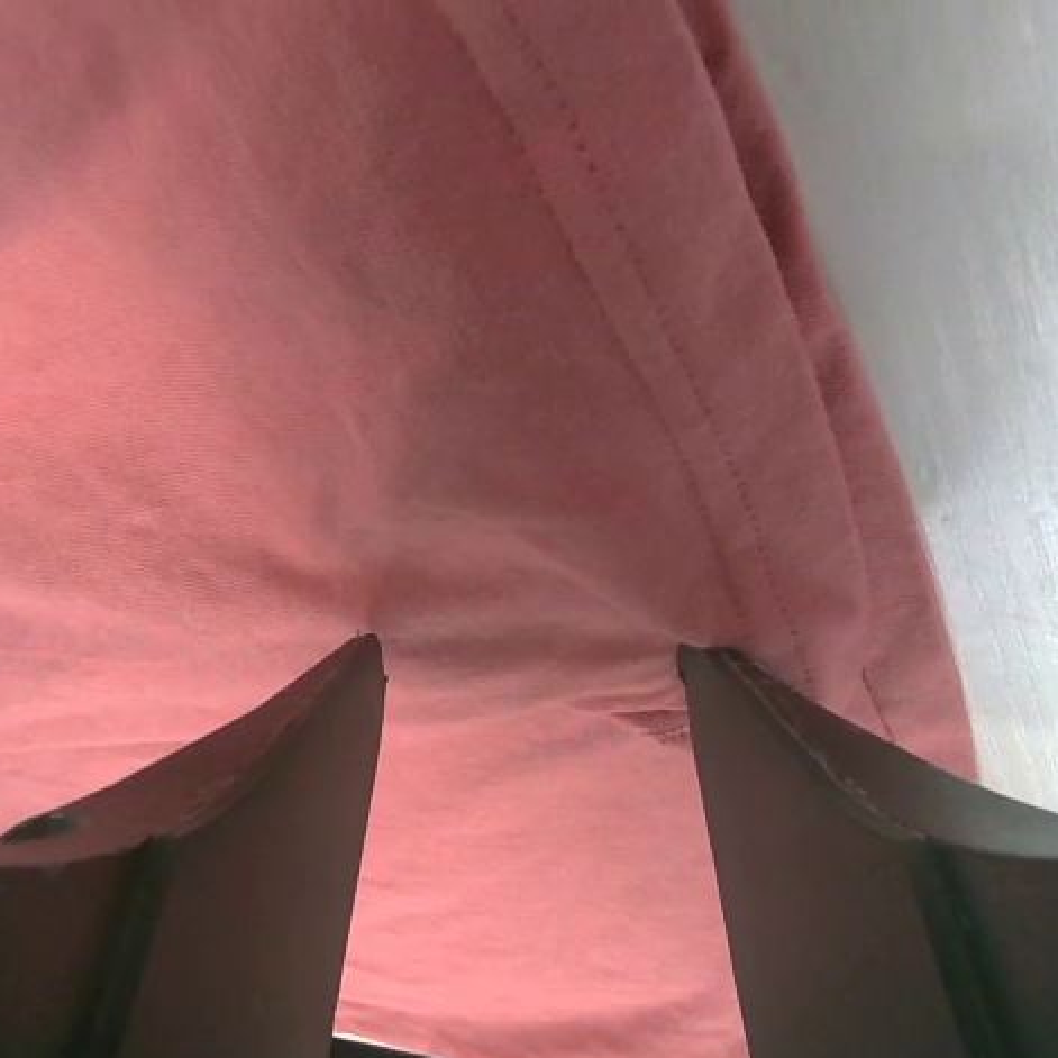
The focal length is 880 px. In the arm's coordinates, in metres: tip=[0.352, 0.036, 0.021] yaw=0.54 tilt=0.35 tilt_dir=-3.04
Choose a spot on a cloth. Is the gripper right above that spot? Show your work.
Cloth: pixel (529, 652)
Spot straight below the gripper: (541, 631)
Error right in the image: about -0.001 m
Error up in the image: about -0.006 m
Image right, in the arm's axes = (cos(yaw), sin(yaw)) = (cos(0.54), sin(0.54)) = (0.858, 0.514)
Image up, in the arm's axes = (-sin(yaw), cos(yaw)) = (-0.514, 0.858)
Move = error right * image right + error up * image up = -0.001 * (0.858, 0.514) + (-0.006) * (-0.514, 0.858) = (0.002, -0.006) m
New position = tip + move = (0.352, 0.036) + (0.002, -0.006) = (0.354, 0.030) m
Distance to move = sqrt(0.002^2 + (-0.006)^2) = 0.006 m
Lined up (within 0.02 m)? 0.006 < 0.02, so yes
